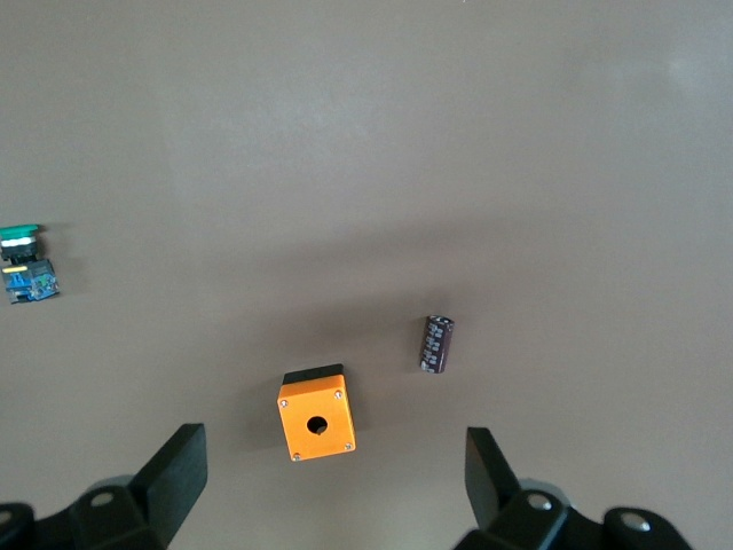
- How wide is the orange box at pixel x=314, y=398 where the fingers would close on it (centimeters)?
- Something like 7.4 cm.
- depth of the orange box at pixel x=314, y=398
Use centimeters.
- Looks like 47.1 cm.
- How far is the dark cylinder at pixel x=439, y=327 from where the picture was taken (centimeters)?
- It's roughly 50.2 cm from the lens.
